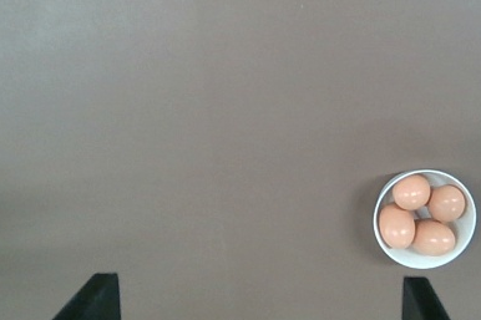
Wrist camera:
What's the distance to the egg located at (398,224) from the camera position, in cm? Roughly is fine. It's roughly 54 centimeters from the lens.
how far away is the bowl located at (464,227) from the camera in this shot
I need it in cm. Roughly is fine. Looks like 55 centimeters.
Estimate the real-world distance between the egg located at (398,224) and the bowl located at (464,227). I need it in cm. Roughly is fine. Looks like 8 centimeters.
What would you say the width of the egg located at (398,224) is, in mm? My estimate is 39 millimeters.
